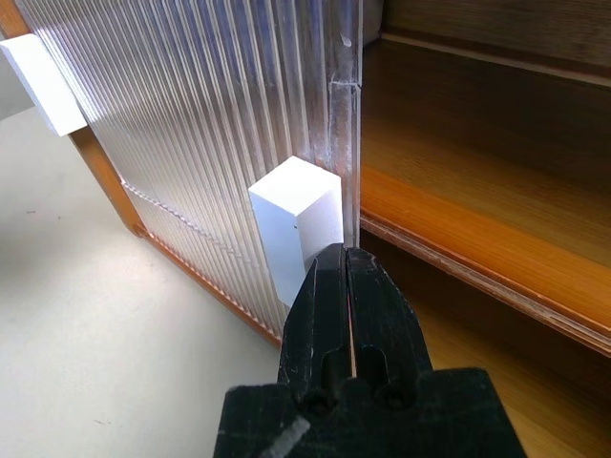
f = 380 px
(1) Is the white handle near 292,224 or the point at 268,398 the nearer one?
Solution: The point at 268,398.
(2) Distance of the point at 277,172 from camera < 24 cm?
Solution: Yes.
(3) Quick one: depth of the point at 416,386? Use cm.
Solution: 6.3 cm.
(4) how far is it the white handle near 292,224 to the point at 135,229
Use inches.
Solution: 11.7 in.
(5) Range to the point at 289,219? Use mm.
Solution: 101 mm.
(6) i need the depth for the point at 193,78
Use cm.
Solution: 14.4 cm.
